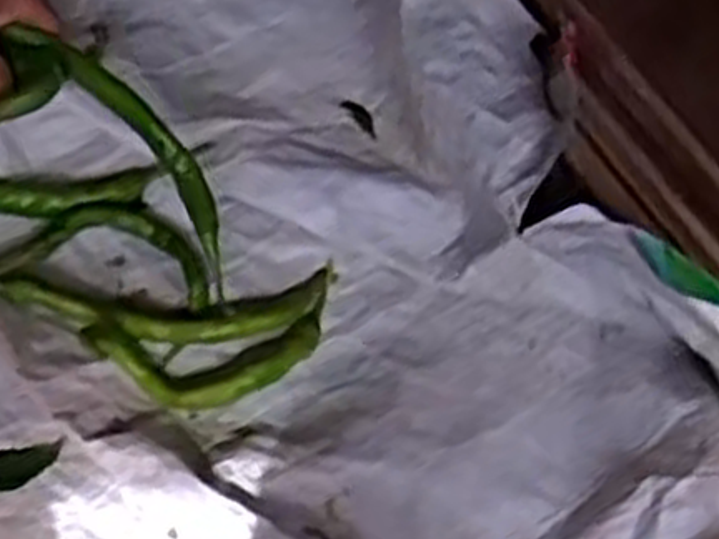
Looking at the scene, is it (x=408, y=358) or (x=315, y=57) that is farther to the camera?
(x=315, y=57)

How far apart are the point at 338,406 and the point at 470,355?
9.8 centimetres

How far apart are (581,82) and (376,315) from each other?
0.191 metres

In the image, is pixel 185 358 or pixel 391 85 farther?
pixel 391 85

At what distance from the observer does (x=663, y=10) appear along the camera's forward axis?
2.400ft

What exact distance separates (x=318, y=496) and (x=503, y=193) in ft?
0.665

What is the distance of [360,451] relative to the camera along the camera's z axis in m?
0.719

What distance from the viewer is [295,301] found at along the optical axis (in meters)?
0.785

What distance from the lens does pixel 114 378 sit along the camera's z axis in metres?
0.735

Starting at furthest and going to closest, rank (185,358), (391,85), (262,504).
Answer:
1. (391,85)
2. (185,358)
3. (262,504)

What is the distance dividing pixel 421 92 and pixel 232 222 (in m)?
0.140

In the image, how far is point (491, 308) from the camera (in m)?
0.794

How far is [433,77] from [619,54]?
4.33 inches

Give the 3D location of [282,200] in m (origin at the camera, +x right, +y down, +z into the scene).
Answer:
(-0.048, -0.042, 0.806)

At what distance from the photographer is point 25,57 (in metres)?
0.714

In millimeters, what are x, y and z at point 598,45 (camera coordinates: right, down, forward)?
(141, -133, 792)

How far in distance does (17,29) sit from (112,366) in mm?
194

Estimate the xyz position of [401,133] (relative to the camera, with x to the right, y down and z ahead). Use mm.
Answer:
(26, -85, 824)

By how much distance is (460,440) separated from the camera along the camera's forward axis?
0.734 meters

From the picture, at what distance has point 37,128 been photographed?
806mm

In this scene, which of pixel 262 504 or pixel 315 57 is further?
pixel 315 57

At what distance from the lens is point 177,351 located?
2.481 feet

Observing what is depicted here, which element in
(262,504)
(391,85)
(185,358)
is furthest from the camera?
(391,85)
